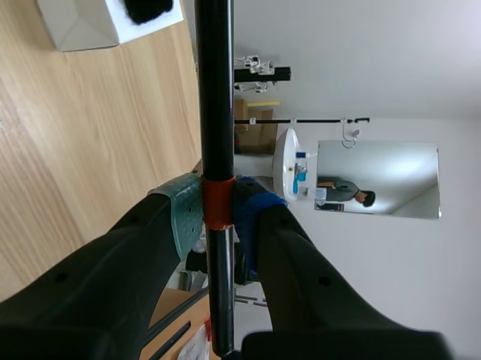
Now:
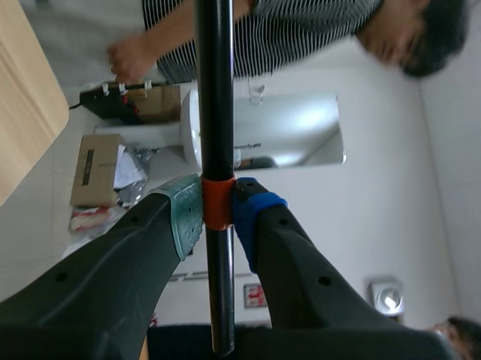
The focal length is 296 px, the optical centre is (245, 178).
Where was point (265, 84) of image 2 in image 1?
[360, 129]
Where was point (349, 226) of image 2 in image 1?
[439, 289]
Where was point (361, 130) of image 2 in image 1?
[464, 186]
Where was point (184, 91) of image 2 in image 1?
[281, 129]
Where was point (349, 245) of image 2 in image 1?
[437, 311]
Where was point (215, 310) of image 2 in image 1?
on the gripper
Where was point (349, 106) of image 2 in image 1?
[451, 160]
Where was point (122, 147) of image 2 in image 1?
hidden
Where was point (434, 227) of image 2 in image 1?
out of view
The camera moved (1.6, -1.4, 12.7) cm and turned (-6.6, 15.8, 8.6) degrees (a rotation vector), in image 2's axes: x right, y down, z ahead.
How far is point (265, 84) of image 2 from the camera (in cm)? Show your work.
Match in image 1: (360, 129)
Lens distortion: small
With the camera's turn undone = (360, 129) rotated by (6.6, -15.8, -8.6) degrees = (265, 87)
Disparity in y = 87 - 84 = 3 px, too small to triangulate
Depth by eye ≈ 247.8 cm
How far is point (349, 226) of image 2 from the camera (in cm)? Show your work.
Match in image 1: (439, 289)
Lens distortion: small
With the camera's turn undone = (439, 289) rotated by (6.6, -15.8, -8.6) degrees = (344, 220)
Disparity in y = 220 - 226 = -6 px, too small to triangulate
Depth by eye ≈ 235.1 cm
